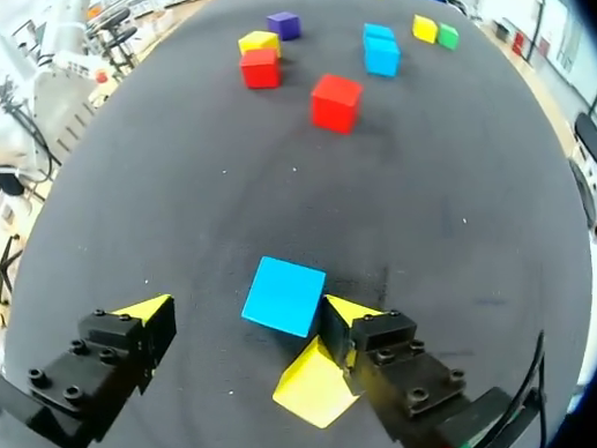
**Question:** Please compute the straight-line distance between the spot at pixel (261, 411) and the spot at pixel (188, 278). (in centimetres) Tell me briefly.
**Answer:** Roughly 9.0 centimeters in a straight line.

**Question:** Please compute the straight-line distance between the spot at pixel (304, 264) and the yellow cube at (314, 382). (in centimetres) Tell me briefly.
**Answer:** Roughly 6.6 centimeters in a straight line.

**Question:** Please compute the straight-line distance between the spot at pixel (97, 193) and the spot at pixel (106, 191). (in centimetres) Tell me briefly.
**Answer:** Roughly 1.3 centimeters in a straight line.

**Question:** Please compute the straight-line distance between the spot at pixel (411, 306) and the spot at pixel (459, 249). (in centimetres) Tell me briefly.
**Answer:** Roughly 5.1 centimeters in a straight line.

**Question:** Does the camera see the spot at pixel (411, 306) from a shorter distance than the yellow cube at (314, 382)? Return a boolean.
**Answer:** False

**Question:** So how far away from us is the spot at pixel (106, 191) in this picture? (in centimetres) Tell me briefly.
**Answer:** About 16.2 centimeters from the camera.

